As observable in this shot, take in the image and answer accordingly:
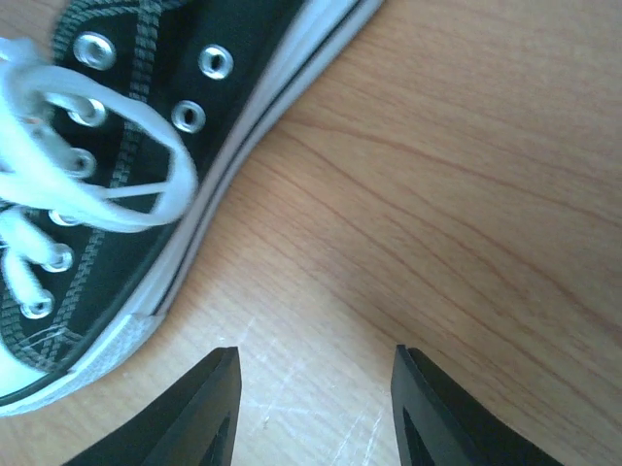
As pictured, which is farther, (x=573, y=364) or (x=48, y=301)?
(x=48, y=301)

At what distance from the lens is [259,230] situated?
141mm

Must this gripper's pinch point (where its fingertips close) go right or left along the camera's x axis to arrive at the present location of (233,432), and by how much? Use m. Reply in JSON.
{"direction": "left", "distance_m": 0.019}

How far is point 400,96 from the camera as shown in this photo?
12.4cm

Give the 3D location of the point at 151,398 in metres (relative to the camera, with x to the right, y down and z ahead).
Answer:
(-0.066, 0.069, 0.156)

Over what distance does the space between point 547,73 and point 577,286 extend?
61 millimetres

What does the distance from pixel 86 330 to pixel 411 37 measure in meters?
0.15

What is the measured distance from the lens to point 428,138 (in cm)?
12.0

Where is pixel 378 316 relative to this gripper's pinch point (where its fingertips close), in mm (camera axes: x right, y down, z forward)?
(21, -7, 27)

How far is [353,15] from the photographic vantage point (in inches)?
4.66

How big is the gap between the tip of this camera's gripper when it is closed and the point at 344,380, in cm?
3.6

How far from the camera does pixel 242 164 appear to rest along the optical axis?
0.475 ft

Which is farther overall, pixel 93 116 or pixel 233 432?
pixel 93 116

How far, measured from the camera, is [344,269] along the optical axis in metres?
0.13

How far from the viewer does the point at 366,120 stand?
12.7 cm

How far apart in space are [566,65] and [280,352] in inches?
4.95

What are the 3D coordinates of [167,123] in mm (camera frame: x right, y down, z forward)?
(-41, -31, 108)

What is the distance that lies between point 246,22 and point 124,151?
0.05 m

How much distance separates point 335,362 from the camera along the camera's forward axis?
127 mm

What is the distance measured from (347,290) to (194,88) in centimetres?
7.8

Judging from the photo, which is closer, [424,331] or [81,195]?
[81,195]

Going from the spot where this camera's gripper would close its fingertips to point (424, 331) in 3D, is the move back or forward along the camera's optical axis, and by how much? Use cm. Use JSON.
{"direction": "forward", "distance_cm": 2.2}

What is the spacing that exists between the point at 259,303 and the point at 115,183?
0.206 ft

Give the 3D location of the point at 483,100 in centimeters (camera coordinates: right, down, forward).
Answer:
(5.2, -4.0, 11.4)

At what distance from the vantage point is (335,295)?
0.13 metres
